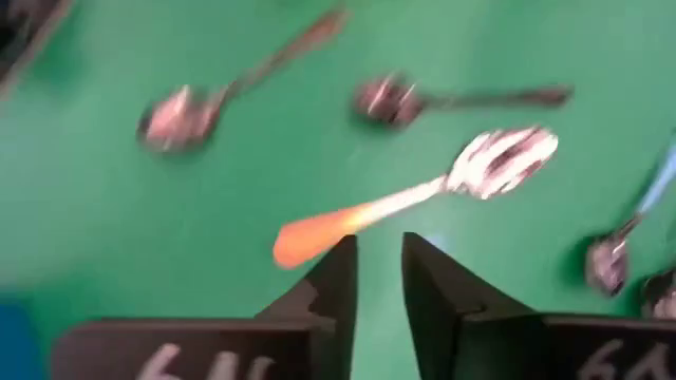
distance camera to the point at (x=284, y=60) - 25.8 centimetres
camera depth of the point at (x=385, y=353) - 24.3 centimetres
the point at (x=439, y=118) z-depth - 26.2 centimetres
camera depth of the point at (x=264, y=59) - 25.7 centimetres
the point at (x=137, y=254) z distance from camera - 23.8 centimetres
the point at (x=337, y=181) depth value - 25.3 centimetres
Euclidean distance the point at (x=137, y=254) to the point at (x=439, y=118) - 24.1 centimetres
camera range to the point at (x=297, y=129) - 25.4 centimetres
